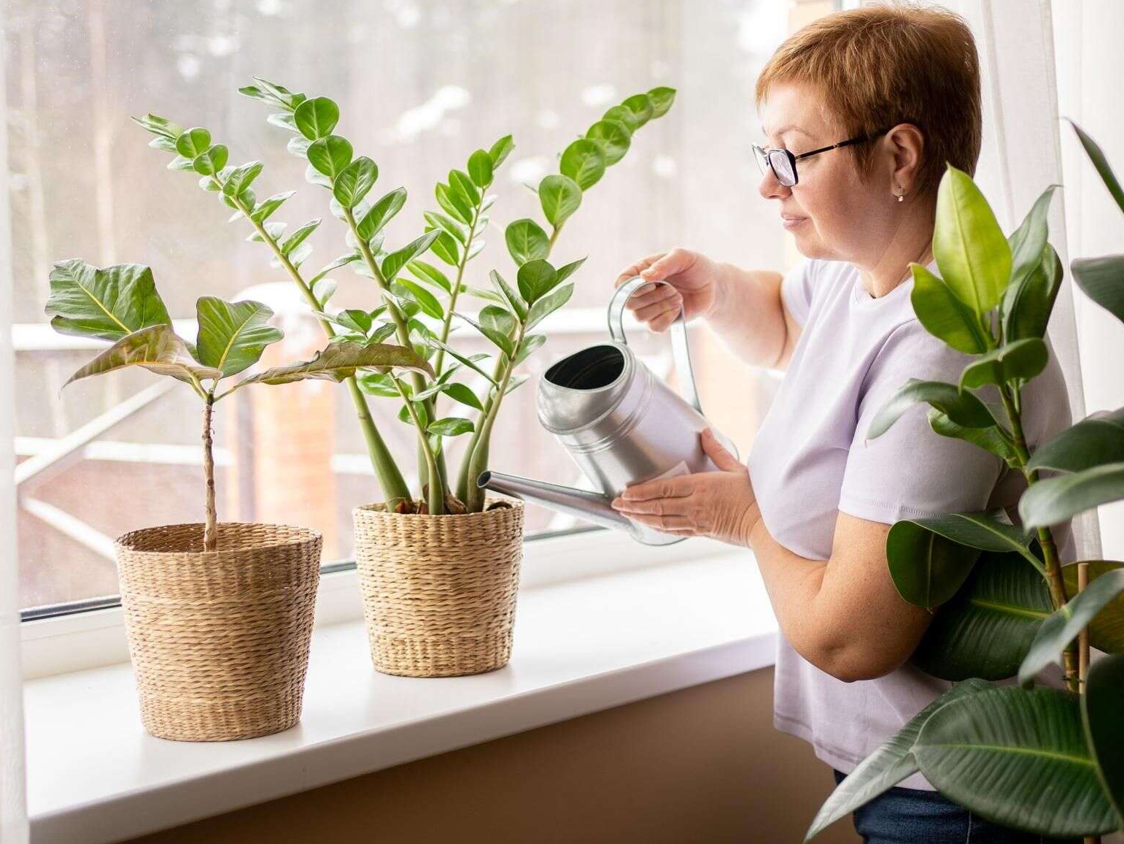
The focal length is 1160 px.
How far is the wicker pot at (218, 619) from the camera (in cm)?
100.8
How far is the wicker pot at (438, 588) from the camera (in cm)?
120.1
